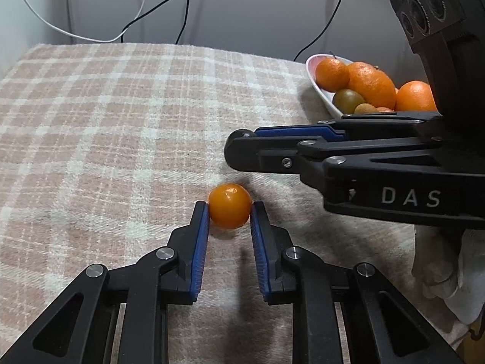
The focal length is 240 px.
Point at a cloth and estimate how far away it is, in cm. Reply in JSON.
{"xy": [93, 150], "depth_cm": 14.7}
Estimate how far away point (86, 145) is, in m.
0.148
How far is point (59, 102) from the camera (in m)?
0.169
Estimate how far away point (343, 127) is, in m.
0.134
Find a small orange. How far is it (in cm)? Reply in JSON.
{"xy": [229, 202], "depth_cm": 11.3}
